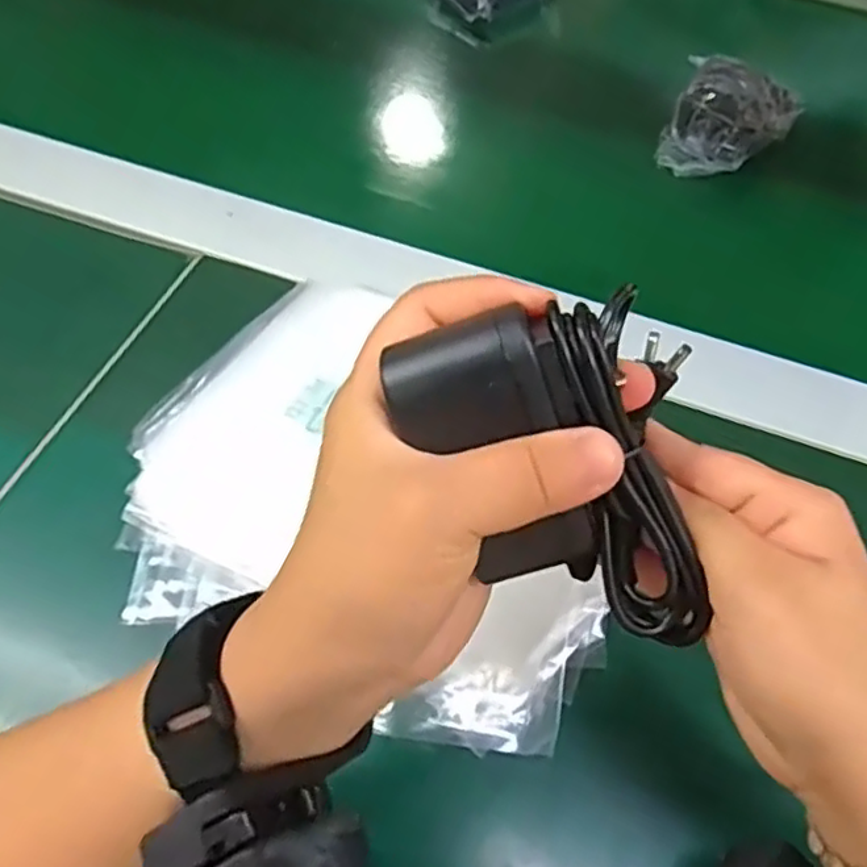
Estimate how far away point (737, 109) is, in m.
0.539
